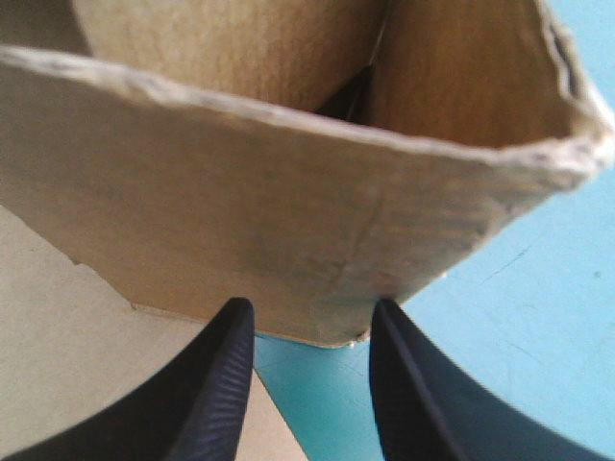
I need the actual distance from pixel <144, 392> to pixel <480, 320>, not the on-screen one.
Roughly 18.6 centimeters.
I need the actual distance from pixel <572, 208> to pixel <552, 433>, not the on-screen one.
Roughly 20.8 centimeters.
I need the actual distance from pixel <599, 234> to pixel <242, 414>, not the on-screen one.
Roughly 21.3 centimeters.
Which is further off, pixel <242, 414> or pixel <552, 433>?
The farther one is pixel <242, 414>.
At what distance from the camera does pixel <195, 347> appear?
That's 9.2 centimeters.
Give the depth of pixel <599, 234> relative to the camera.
Close to 24.3 centimeters.
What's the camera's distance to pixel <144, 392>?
It's roughly 7.7 centimeters from the lens.
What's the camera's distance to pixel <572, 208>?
About 24.6 centimeters.
